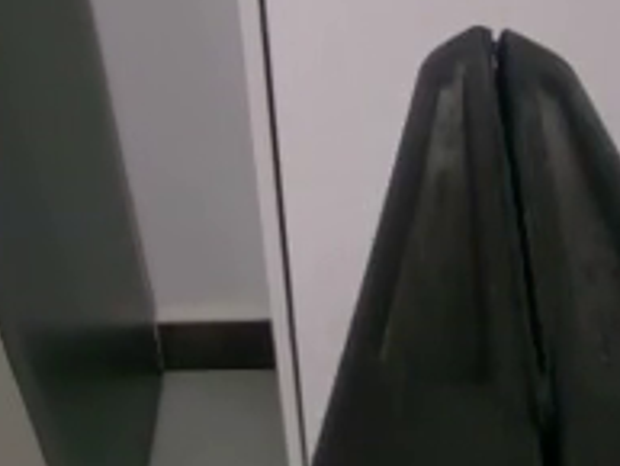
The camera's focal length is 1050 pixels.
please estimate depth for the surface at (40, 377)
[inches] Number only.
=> 26.6
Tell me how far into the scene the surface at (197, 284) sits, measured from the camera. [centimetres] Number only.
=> 97.5
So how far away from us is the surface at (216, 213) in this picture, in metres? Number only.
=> 0.911
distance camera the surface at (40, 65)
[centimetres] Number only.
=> 65.2
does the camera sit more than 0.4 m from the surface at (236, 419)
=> Yes.
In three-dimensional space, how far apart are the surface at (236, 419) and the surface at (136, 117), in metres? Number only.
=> 0.315
